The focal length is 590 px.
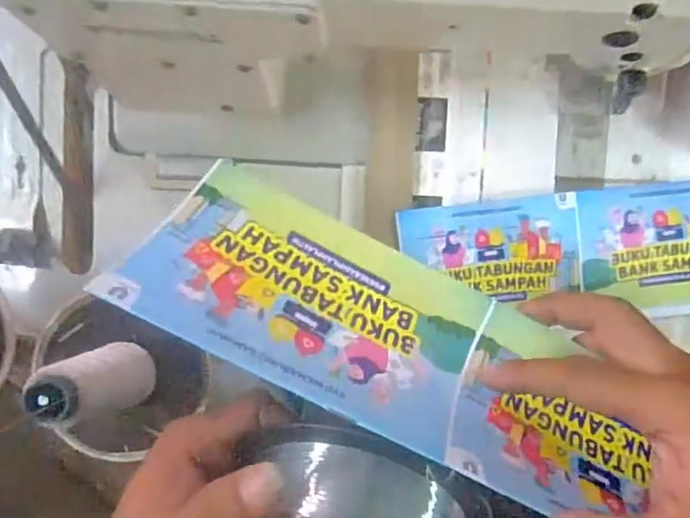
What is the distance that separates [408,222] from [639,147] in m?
0.210

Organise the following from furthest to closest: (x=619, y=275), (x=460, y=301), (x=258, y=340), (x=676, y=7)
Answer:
(x=619, y=275), (x=676, y=7), (x=460, y=301), (x=258, y=340)

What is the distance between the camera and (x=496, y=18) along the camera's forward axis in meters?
0.531

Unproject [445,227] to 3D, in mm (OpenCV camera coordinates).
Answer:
(88, -24, 515)

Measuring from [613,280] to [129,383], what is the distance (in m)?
0.395

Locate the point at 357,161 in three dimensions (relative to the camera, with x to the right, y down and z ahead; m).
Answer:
(0.013, -0.081, 0.532)

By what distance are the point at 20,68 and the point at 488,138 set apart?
0.396m

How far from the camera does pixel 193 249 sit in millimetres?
271

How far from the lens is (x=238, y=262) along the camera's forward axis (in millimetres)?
276

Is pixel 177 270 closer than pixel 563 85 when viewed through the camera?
Yes

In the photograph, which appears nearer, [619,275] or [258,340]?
[258,340]

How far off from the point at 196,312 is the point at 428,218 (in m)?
0.311

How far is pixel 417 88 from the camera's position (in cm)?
53.0

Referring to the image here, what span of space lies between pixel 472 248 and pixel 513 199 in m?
0.055

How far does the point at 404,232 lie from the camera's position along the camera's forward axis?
51.6 cm

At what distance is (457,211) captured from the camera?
0.519 m

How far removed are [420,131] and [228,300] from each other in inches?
12.80

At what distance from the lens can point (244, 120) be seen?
1.756ft

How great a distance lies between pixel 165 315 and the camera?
0.234m

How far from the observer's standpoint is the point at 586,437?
0.888 feet

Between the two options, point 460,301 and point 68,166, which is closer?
point 460,301

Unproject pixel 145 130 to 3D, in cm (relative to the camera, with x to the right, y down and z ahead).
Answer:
(-17.0, -10.6, 54.5)

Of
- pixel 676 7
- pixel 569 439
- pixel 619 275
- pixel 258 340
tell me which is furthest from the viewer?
pixel 619 275
